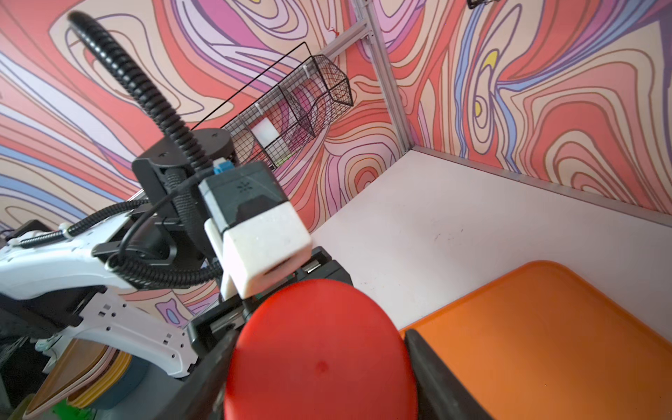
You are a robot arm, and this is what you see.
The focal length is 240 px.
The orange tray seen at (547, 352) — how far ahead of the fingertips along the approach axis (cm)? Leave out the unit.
14.9

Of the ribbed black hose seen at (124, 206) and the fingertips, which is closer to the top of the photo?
the ribbed black hose seen at (124, 206)

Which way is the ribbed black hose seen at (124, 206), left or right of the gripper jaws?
left

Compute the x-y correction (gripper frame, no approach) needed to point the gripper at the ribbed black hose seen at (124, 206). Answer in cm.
left: 22.2; down: 2.4

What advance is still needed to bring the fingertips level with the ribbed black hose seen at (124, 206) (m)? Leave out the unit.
0.168

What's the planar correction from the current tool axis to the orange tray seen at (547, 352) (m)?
right: 0.307; down: 0.222

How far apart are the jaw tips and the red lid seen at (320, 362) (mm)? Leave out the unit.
20

